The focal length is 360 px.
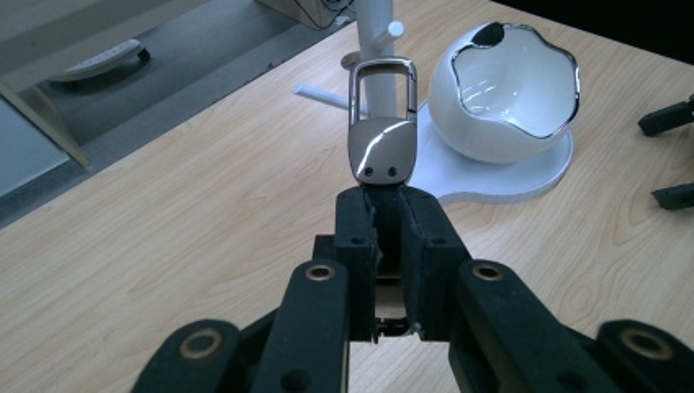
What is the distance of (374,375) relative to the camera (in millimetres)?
269

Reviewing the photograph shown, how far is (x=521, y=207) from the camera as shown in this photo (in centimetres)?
34.0

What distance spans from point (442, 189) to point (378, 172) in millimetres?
255

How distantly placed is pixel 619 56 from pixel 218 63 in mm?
1587

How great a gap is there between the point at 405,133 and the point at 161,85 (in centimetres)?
177.5

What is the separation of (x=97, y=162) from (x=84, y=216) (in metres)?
1.164

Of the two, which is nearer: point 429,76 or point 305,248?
point 305,248

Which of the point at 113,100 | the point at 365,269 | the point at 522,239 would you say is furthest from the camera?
the point at 113,100

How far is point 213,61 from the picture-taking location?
1661mm

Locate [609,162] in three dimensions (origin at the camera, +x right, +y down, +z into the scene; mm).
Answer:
(268, -35, 359)

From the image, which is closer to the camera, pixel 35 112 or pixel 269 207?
pixel 269 207

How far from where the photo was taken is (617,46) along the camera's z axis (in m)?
0.463

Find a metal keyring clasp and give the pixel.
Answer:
(380, 140)

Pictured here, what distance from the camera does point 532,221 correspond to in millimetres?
330

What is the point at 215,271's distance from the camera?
33.7 cm

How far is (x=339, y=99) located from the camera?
229mm

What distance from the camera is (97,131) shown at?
1.452 m

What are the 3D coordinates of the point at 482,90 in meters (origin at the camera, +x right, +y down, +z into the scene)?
(0.143, -0.113, 0.377)
